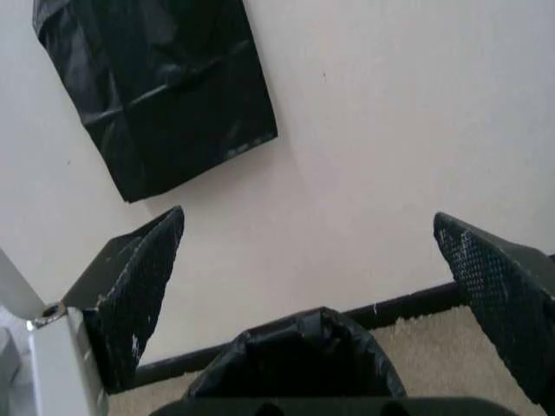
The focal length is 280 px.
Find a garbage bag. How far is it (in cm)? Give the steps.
Location: (162, 78)
Endpoints: (76, 107), (248, 22)
Size in the image = √((248 − 76)² + (107 − 22)²) = 192 px
True size ≈ 29.8 cm
Depth = focal length × true size ÷ size in the image = 280 × 29.8 ÷ 192 = 43.5 cm
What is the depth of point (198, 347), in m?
0.745
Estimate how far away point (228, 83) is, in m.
0.433
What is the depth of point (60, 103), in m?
0.498
